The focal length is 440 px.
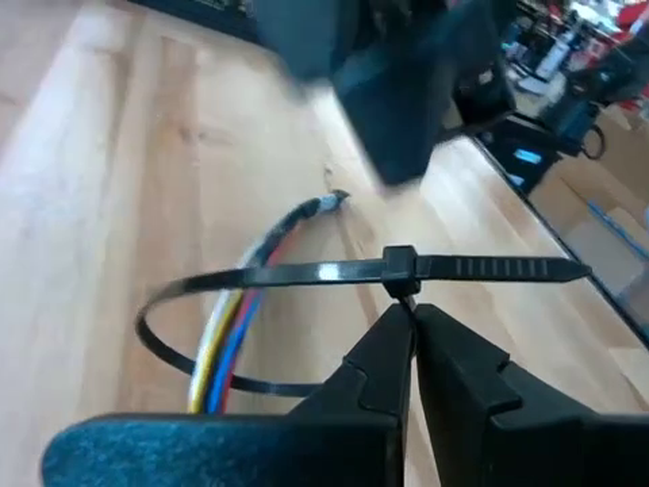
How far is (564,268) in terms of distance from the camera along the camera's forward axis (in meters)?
0.09

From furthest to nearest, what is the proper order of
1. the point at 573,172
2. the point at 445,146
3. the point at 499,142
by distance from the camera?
1. the point at 573,172
2. the point at 499,142
3. the point at 445,146

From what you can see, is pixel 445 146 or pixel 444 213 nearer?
pixel 444 213

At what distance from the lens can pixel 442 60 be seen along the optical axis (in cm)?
13.1

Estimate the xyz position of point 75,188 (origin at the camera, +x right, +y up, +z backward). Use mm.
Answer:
(-116, 26, -218)

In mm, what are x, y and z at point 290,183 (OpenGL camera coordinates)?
(-22, 40, -294)

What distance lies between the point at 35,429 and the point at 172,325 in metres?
0.06

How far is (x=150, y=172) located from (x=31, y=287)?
3.75 inches

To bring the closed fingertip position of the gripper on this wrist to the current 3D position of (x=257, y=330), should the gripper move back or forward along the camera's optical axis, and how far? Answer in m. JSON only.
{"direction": "forward", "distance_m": 0.085}

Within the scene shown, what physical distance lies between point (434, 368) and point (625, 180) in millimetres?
3128

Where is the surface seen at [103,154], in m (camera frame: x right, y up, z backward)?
(-0.116, 0.047, -0.244)

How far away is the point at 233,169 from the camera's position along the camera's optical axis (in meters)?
0.28

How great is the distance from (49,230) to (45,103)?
10.7 cm

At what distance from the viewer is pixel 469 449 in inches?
2.46

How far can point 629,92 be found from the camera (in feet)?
1.97

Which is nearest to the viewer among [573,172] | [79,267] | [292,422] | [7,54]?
[292,422]

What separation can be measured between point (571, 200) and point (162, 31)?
285.7cm

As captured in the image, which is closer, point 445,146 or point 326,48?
point 326,48

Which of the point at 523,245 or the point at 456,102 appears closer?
the point at 456,102

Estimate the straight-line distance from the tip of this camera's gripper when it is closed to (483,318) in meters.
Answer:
0.17

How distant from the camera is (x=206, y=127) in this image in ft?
1.00

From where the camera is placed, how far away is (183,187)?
24.8 cm

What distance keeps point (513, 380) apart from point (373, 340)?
0.03 metres

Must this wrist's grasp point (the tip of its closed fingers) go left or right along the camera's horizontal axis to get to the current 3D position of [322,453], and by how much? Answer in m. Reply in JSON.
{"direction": "left", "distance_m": 0.021}

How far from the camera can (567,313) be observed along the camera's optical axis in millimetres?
302

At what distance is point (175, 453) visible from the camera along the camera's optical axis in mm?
36

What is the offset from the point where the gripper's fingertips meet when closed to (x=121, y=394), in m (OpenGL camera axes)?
(-0.089, -0.031, -0.045)
